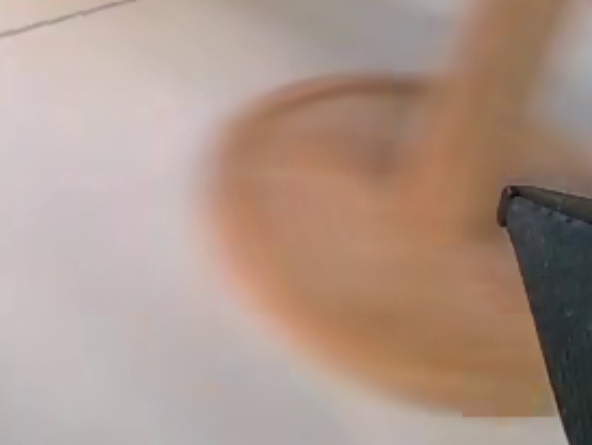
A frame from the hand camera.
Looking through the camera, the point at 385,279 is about 22.6 cm away.
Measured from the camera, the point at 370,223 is 24.0 cm away.
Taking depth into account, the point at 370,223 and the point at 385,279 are 2.0 cm apart.
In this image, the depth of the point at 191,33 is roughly 31.1 cm.
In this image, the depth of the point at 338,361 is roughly 21.2 cm.
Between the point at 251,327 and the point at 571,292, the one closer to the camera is the point at 571,292.
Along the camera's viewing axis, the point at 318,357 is 21.4 cm out.
